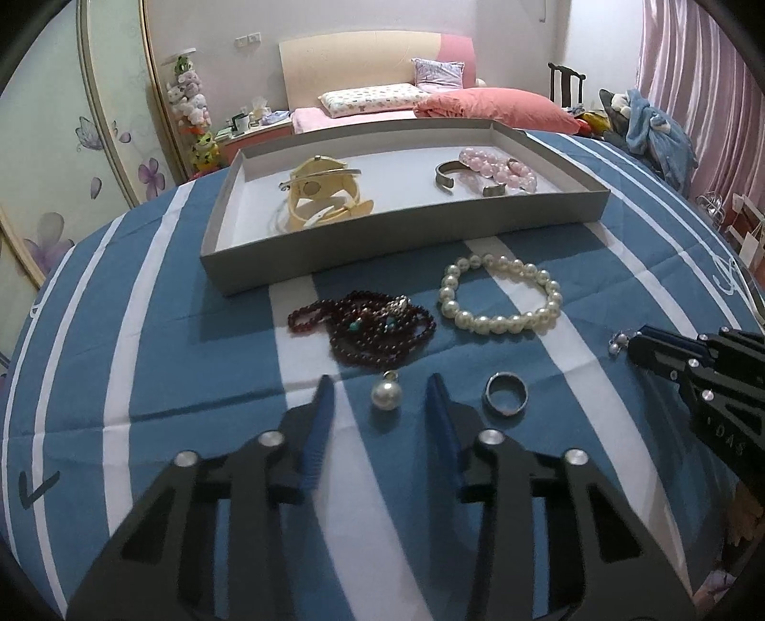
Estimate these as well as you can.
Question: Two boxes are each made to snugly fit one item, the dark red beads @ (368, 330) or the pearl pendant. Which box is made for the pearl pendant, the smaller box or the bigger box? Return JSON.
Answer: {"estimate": "the smaller box"}

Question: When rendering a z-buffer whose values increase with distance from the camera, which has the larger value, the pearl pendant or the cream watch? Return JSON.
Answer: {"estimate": "the cream watch"}

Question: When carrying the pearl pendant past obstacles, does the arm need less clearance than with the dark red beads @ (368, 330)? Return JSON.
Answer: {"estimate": "yes"}

